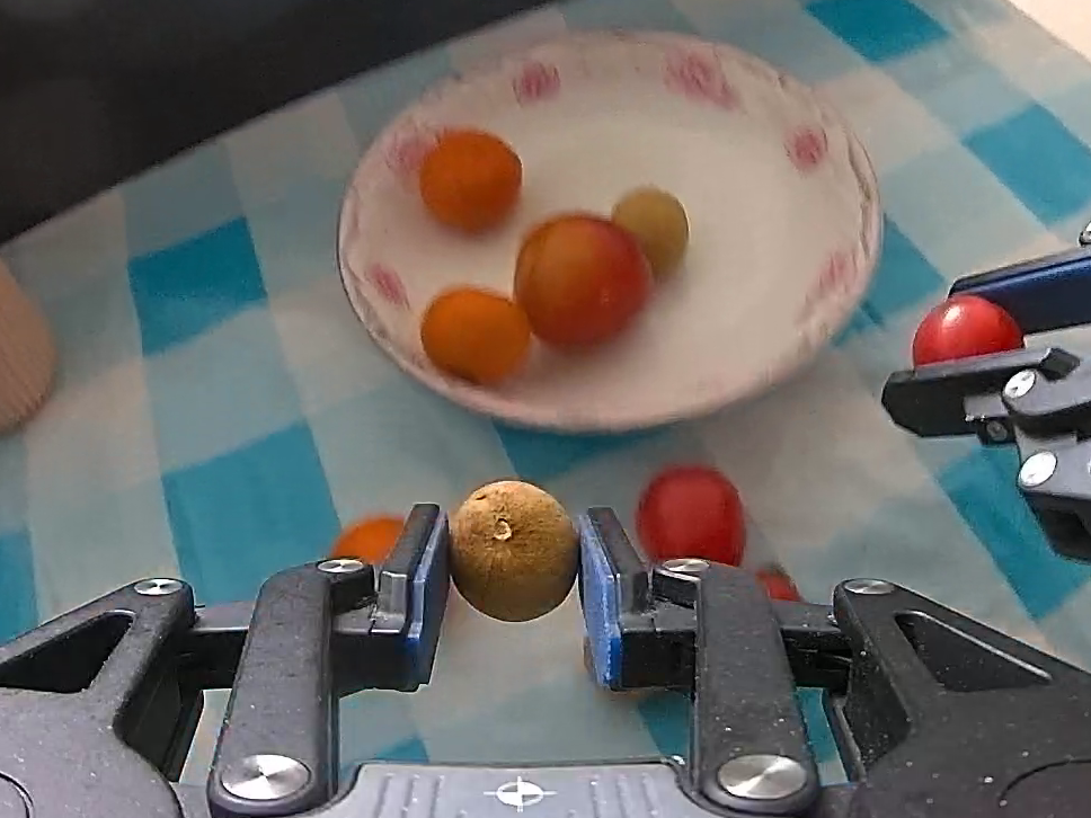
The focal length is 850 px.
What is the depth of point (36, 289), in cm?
33.8
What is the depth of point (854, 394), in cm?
25.9
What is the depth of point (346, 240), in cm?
28.2
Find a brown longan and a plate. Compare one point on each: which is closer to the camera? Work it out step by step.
Brown longan: at (513, 568), depth ≈ 14.3 cm
Plate: at (843, 205), depth ≈ 27.2 cm
Depths: 14.3 < 27.2
Answer: brown longan
